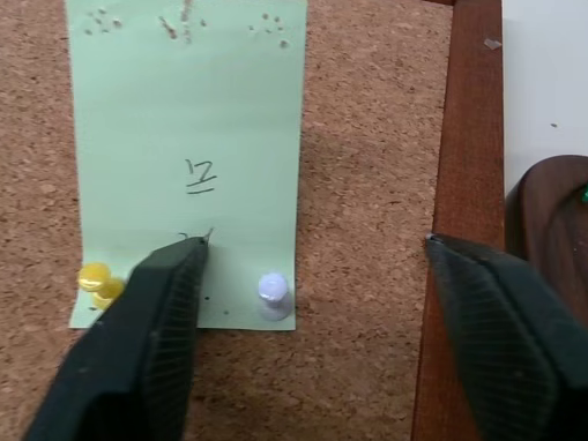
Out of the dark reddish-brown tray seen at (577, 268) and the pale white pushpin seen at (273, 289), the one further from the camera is the dark reddish-brown tray.
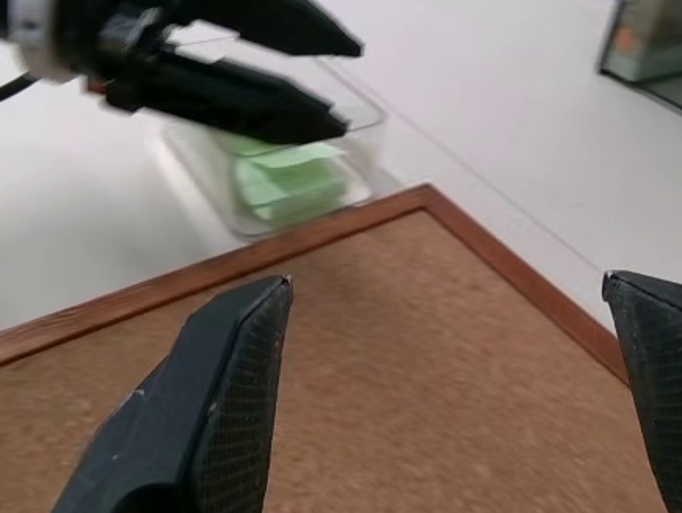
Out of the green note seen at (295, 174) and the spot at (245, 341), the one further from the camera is the green note seen at (295, 174).
